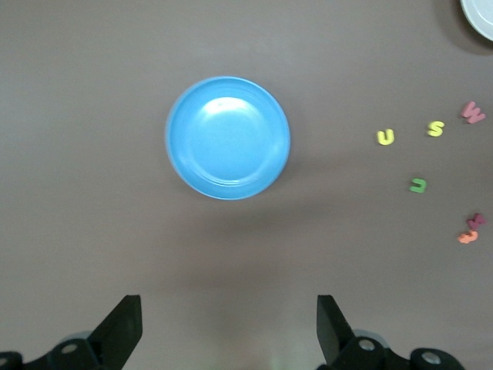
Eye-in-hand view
To line up with the blue plate near 228,129, the gripper must shift left.
The remaining forward travel before the fingers are even with the blue plate near 228,129 is thirty-four centimetres.
